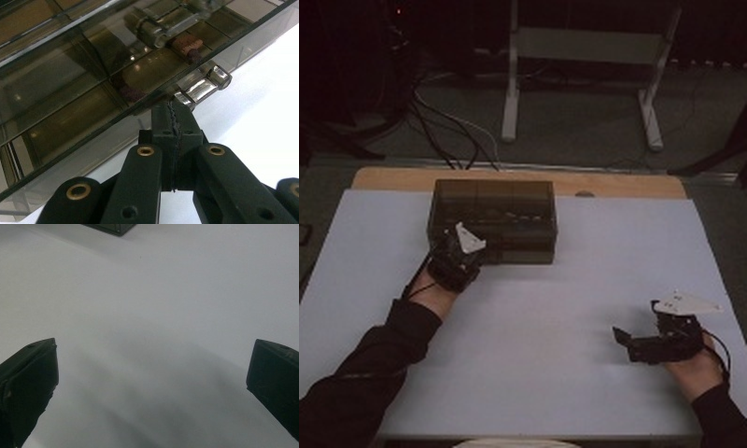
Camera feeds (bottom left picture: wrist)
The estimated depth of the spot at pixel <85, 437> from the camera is 0.119 m.
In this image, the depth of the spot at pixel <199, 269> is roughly 0.209 m.
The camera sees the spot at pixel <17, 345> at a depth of 0.153 m.
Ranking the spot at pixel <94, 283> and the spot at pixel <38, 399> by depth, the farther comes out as the spot at pixel <94, 283>.
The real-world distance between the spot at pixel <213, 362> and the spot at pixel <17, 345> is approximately 0.152 m.
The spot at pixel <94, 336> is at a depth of 0.160 m.
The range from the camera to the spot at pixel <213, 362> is 0.152 m.
